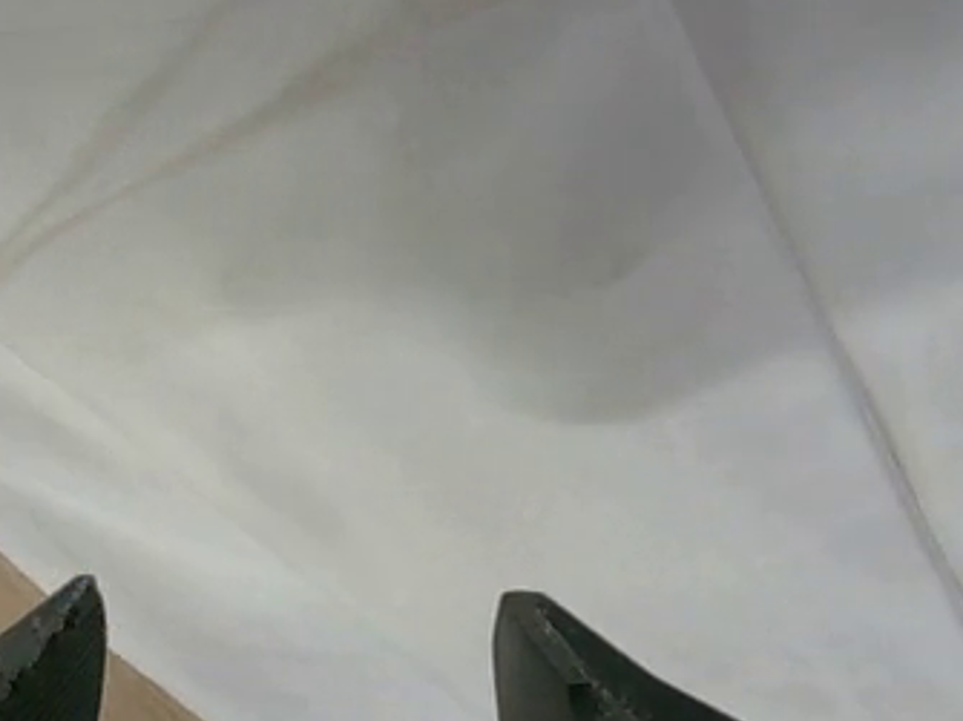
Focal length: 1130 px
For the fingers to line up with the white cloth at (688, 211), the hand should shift two inches right.
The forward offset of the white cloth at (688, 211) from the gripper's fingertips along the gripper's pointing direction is two inches.
